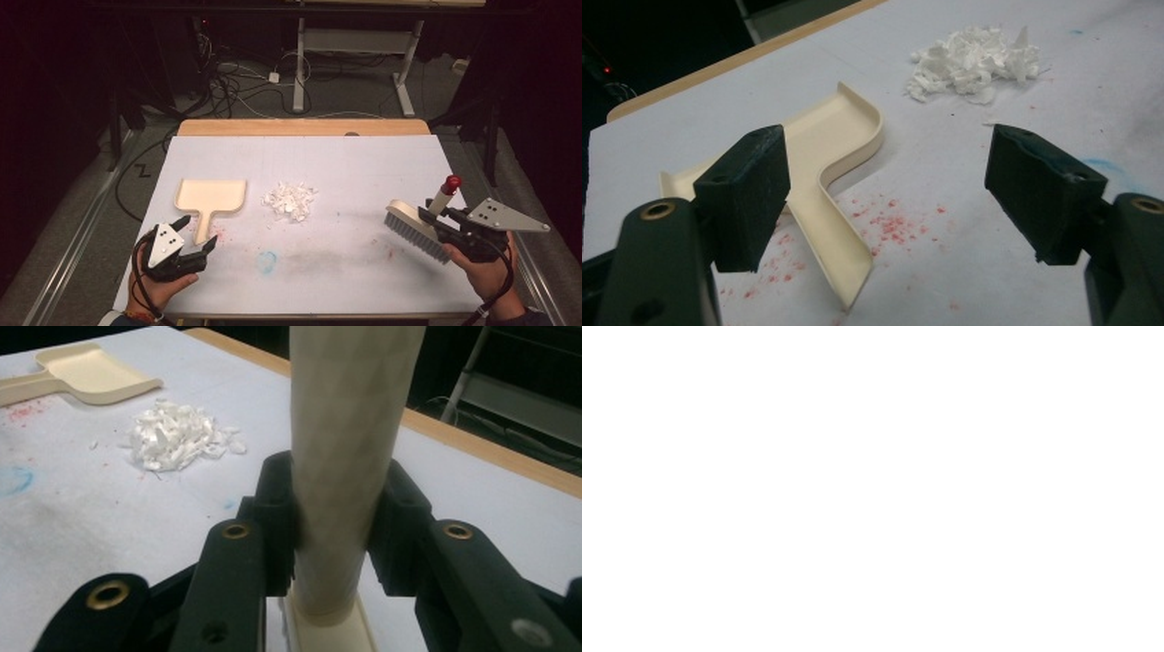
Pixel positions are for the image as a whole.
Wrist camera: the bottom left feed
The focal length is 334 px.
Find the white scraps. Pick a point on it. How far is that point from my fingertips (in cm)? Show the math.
Where the fingertips would meet: pixel (327, 489), depth ≈ 11.2 cm
White scraps: pixel (177, 436), depth ≈ 35.6 cm
Ahead = object depth − fingertip depth = 35.6 − 11.2 = 24.4 cm
Right of the fingertips ≈ -14.2 cm
Down from the fingertips ≈ -4.2 cm
Straight-line distance = √(ahead² + right² + down²) = √(24.4² + (-14.2)² + (-4.2)²) = 28.5 cm
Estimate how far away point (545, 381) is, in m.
1.383
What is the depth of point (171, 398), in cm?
45.3
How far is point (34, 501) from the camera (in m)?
0.288
